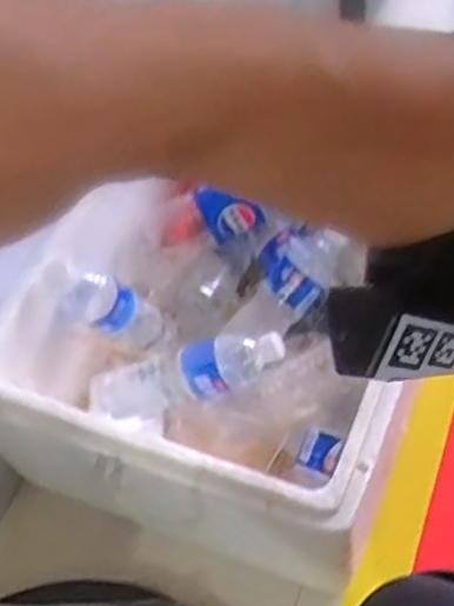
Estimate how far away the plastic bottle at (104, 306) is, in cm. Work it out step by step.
Opposite edges: (42, 281), (164, 320)
Actual size ≈ 14.3 cm
Size in the image = √((164 − 42)² + (320 − 281)²) = 128 px
Focal length ≈ 790 px
Distance from the camera = focal length × actual size / size in the image = 790 × 14.3 / 128 = 88.3 cm
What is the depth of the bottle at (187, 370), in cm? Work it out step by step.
Opposite edges: (91, 408), (283, 341)
Actual size ≈ 23.4 cm
Size in the image = √((283 − 91)² + (408 − 341)²) = 203 px
Distance from the camera = focal length × actual size / size in the image = 790 × 23.4 / 203 = 91.1 cm
